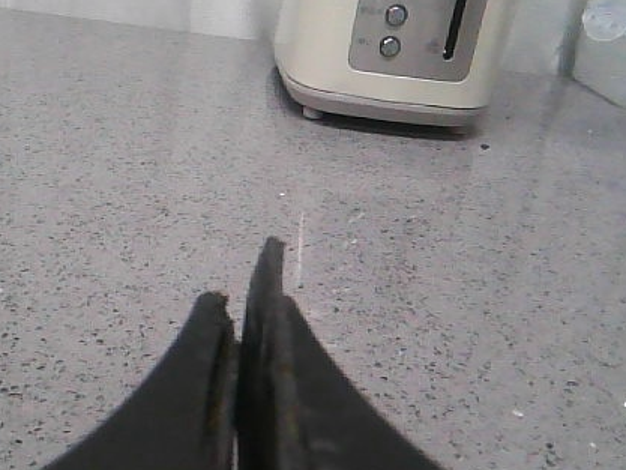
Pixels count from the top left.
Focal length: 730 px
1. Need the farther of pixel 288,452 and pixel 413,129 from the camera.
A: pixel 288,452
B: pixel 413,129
B
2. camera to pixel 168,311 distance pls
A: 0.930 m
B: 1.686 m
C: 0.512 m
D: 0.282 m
D
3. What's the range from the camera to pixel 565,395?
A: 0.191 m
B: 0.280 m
B
